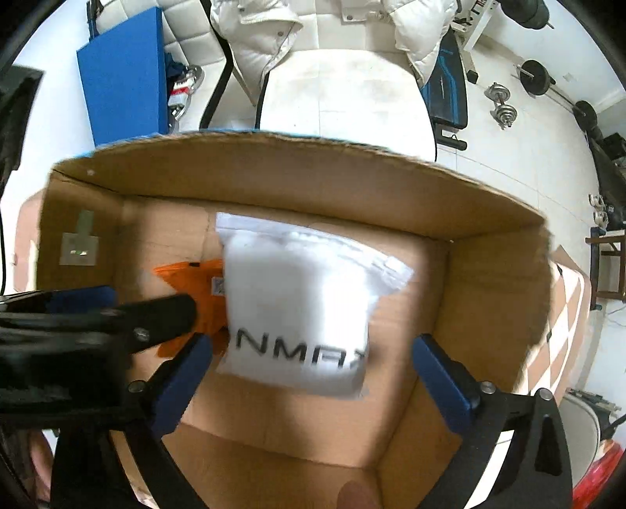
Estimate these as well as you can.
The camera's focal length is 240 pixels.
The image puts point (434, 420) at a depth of 5.1 in.
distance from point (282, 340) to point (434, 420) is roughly 5.0 in
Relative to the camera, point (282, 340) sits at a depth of 4.8 in.
